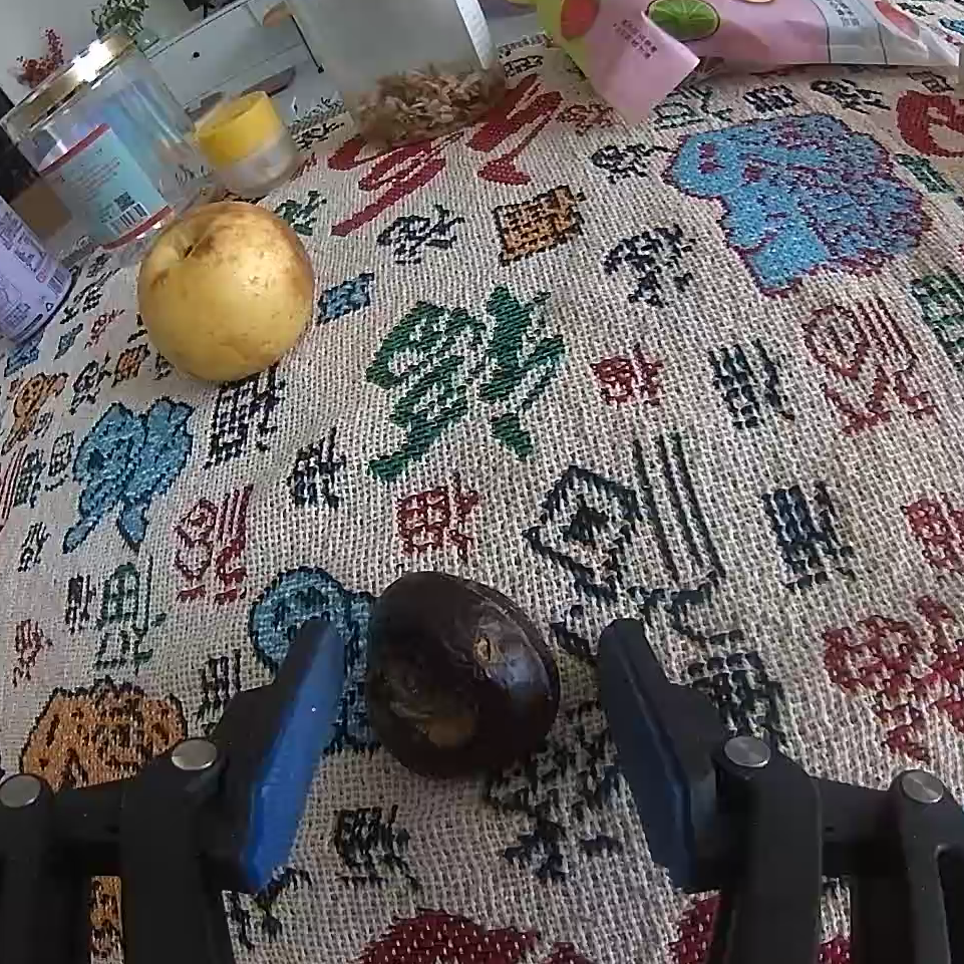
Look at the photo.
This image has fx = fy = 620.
Operator: For the log: distance between the small yellow-lidded jar @ <247, 143> and the yellow pear @ <225, 290>?
A. 70 mm
B. 145 mm
C. 301 mm
Robot: B. 145 mm
Operator: How far away from the viewer does the small yellow-lidded jar @ <247, 143> sit?
A. 806 mm
B. 461 mm
C. 264 mm
Robot: C. 264 mm
Operator: Let's figure out how wide the dark brown passion fruit @ <458, 673> is.
A. 36 mm
B. 58 mm
C. 23 mm
Robot: A. 36 mm
